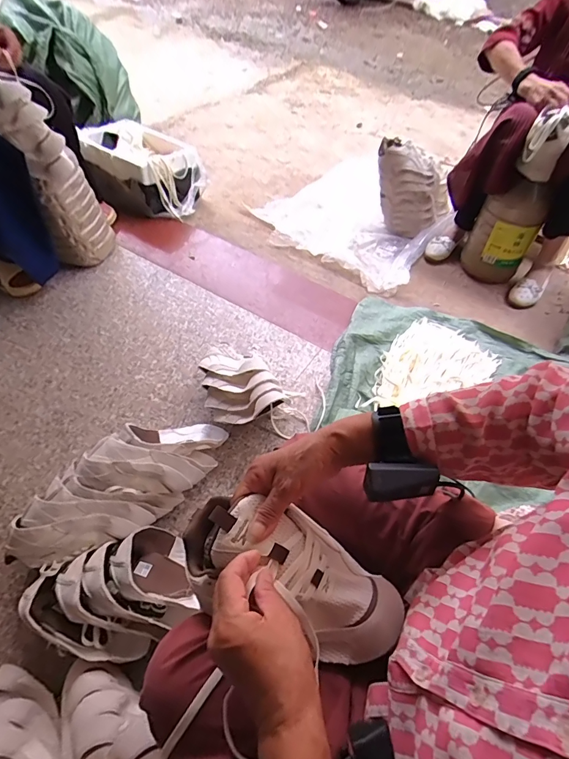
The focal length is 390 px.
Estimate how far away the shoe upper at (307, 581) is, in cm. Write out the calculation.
Edges: (185, 532), (401, 629)
Actual span ≈ 24.6 cm
Span in the image = √((401 − 185)² + (629 − 532)²) = 237 px
Depth = focal length × actual span ÷ span in the image = 390 × 24.6 ÷ 237 = 40.5 cm
